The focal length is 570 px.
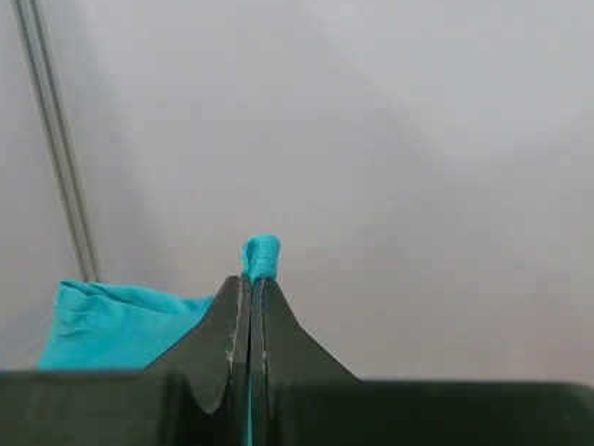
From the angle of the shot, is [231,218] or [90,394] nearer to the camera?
[90,394]

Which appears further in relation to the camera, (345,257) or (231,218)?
(231,218)

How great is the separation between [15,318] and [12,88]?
39.0cm

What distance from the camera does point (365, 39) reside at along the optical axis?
60.2 cm

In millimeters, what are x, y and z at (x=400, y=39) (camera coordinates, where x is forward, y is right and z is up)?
(585, 105, 188)

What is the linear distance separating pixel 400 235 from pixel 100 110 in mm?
486

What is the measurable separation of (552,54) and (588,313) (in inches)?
11.44

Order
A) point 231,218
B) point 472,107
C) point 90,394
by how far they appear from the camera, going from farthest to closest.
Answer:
point 231,218
point 472,107
point 90,394

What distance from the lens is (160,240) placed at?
0.93 metres

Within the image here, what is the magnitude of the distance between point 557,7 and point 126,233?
728 millimetres

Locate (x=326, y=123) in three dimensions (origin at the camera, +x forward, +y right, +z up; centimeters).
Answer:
(67.3, 3.4, 11.8)

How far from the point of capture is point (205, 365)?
0.08 m

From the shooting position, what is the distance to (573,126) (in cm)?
55.0

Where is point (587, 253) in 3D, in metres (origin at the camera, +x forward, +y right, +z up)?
(0.605, 0.302, -0.032)

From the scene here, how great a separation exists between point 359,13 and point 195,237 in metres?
0.44

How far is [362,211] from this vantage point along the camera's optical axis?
0.71 metres

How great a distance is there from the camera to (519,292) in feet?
2.18

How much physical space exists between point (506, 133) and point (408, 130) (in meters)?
0.10

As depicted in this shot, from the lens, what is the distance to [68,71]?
0.84 metres

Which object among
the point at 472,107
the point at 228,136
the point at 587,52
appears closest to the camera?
the point at 587,52

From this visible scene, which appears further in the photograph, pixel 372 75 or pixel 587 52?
pixel 372 75

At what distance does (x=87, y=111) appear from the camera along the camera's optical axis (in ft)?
2.82

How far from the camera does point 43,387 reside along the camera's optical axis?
0.110 feet
